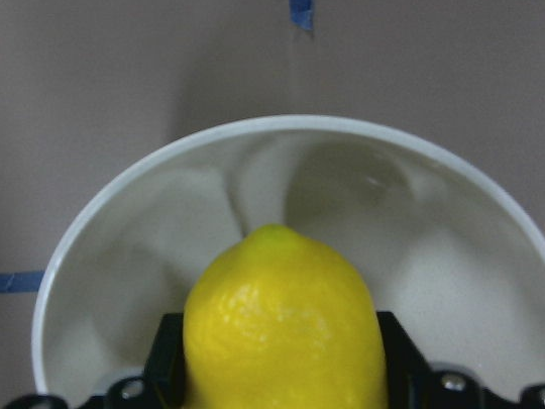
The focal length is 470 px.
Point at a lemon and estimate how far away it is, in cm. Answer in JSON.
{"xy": [282, 327], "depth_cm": 11.7}
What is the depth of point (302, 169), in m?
0.187
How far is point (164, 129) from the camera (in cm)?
18.8
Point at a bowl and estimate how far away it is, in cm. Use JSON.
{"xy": [449, 257], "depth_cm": 18.0}
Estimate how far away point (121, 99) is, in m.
0.186
